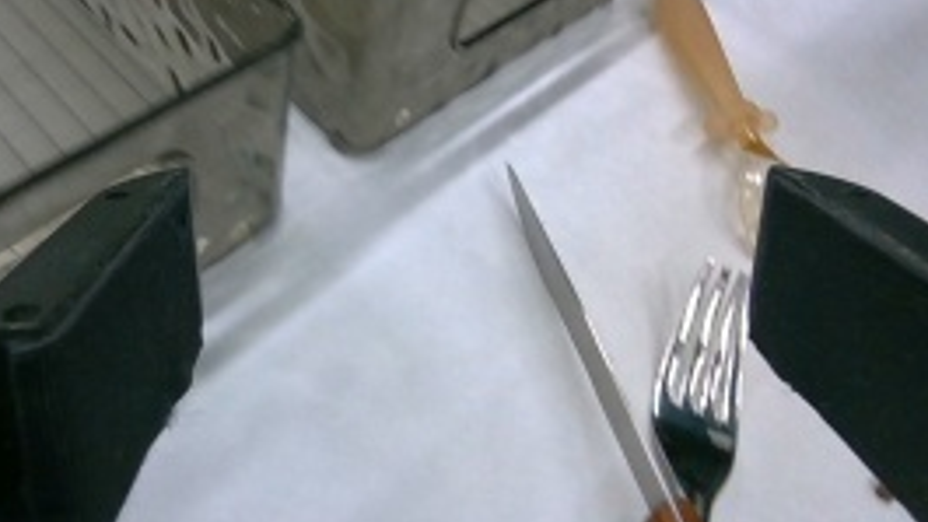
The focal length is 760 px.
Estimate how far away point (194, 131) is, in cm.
16.0
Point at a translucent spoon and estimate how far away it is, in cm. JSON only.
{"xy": [740, 120], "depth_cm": 26.7}
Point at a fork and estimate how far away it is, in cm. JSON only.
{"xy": [698, 380], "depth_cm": 21.6}
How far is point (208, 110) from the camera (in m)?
0.16
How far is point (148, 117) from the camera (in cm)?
14.6
